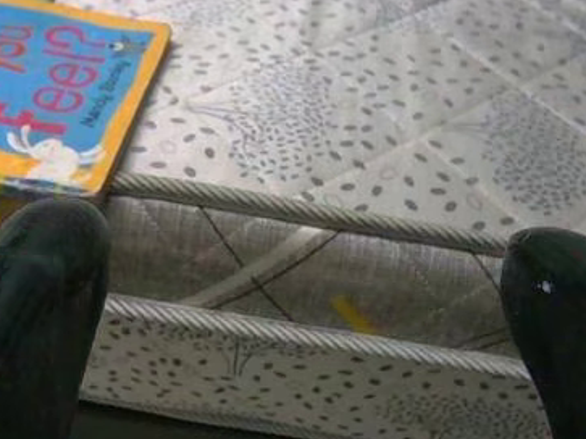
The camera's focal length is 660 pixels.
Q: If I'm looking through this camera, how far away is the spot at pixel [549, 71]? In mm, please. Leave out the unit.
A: 467
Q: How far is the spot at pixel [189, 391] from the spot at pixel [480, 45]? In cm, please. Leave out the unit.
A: 31.8
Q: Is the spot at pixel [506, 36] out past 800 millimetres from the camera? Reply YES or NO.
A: NO.
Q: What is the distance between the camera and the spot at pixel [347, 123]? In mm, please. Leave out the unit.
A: 401
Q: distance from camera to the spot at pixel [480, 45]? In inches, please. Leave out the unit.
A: 18.7
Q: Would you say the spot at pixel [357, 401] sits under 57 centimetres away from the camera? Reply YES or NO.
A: YES.
